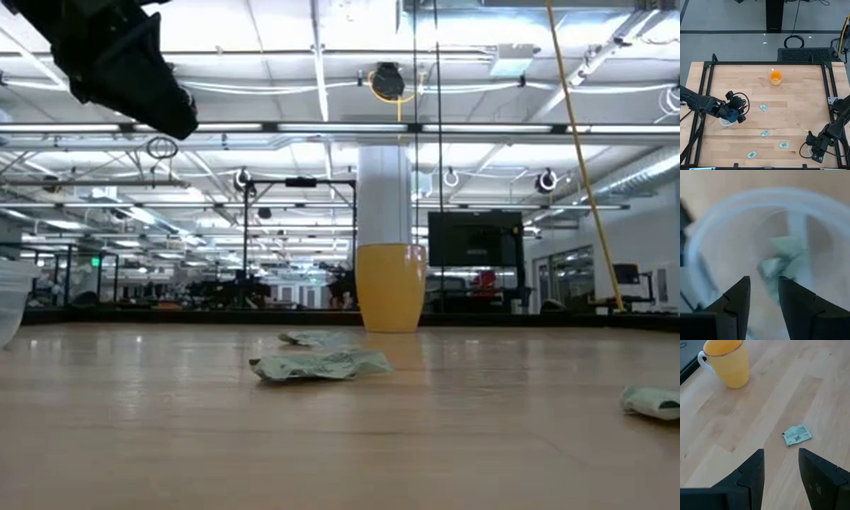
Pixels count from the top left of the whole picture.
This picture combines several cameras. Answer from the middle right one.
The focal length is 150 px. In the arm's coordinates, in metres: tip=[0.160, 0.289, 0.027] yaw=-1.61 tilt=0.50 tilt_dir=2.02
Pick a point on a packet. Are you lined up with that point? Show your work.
Packet: at (783, 264)
Spot straight below the gripper: (775, 260)
Offset right in the picture ≈ 0.006 m
Offset up in the picture ≈ -0.003 m
Picture right, in the arm's axes = (cos(yaw), sin(yaw)) = (cos(-1.61), sin(-1.61)) = (-0.039, -0.999)
Picture up, in the arm's axes = (-sin(yaw), cos(yaw)) = (0.999, -0.039)
Move = offset right * picture right + offset up * picture up = 0.006 * (-0.039, -0.999) + (-0.003) * (0.999, -0.039) = (-0.003, -0.006) m
Target = tip + move = (0.160, 0.289) + (-0.003, -0.006) = (0.157, 0.283) m
Length of the move = sqrt((-0.003)^2 + (-0.006)^2) = 0.007 m
Lined up (within 0.02 m)? 0.007 < 0.02, so yes
